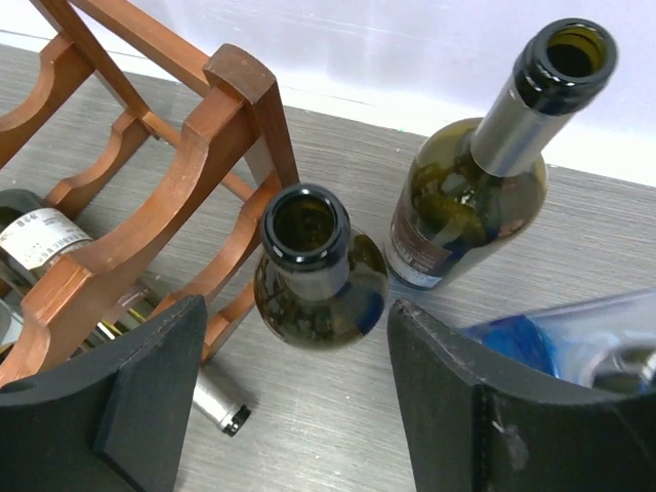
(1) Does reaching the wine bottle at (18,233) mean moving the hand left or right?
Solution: left
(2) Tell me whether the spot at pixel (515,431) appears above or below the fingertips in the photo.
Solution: below
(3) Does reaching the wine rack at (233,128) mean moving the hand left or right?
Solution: left
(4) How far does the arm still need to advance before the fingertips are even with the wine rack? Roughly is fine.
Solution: approx. 8 cm
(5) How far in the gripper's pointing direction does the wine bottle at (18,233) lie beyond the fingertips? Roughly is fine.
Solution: approx. 16 cm
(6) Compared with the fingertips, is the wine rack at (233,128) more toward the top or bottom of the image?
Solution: top
